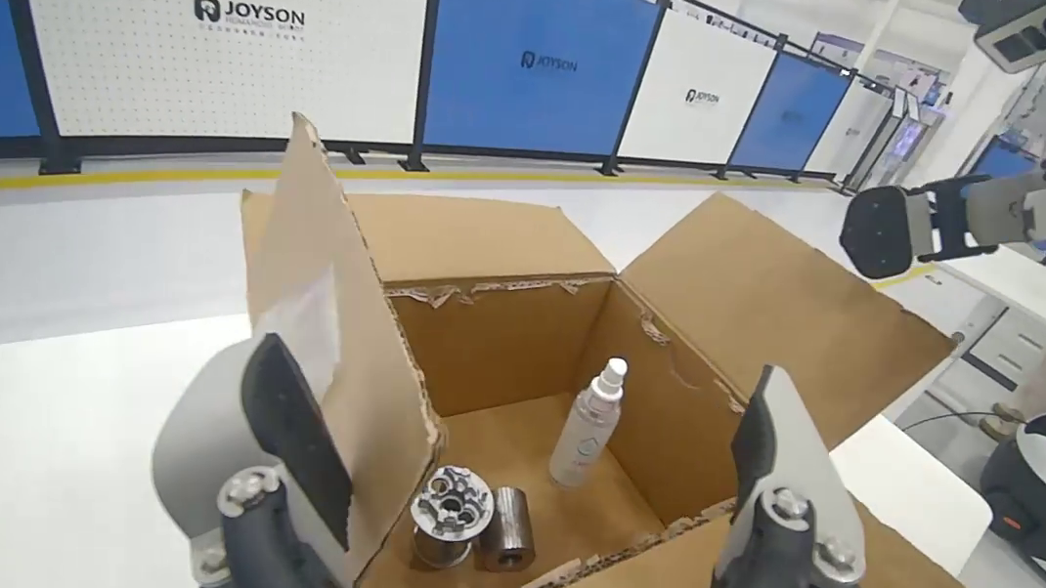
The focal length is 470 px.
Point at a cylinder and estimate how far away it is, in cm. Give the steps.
Pixel: (505, 530)
Edges: (504, 486), (504, 571)
Span in pixels = 571 − 486 = 85 px
Physical span ≈ 6.1 cm
Distance from the camera = focal length × physical span / span in pixels = 470 × 6.1 / 85 = 33.7 cm
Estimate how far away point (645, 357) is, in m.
0.410
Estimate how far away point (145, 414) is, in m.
0.383
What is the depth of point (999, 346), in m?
2.251
